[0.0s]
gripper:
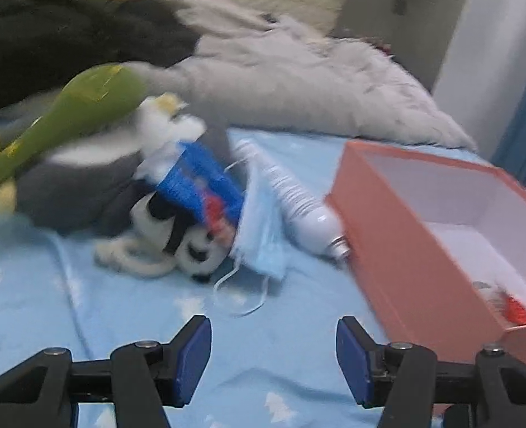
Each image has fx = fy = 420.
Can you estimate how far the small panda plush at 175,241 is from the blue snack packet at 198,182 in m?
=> 0.063
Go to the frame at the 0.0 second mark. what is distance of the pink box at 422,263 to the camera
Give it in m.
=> 0.370
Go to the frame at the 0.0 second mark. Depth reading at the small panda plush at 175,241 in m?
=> 0.416
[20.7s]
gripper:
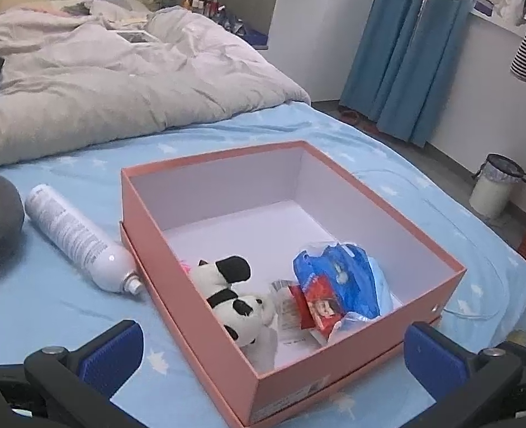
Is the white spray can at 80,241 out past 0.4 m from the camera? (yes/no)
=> yes
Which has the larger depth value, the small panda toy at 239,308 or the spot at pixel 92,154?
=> spot at pixel 92,154
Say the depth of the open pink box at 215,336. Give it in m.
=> 0.357
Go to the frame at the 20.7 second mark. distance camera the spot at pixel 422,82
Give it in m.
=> 2.202
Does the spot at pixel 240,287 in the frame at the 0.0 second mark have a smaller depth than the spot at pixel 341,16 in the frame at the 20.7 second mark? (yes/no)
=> yes
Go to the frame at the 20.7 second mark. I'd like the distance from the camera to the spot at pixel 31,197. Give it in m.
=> 0.538
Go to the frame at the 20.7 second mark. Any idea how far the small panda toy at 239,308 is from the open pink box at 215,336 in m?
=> 0.069
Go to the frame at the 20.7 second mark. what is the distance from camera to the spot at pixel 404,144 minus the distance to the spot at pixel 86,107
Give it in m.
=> 1.771
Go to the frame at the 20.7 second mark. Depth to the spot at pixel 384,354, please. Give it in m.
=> 0.446
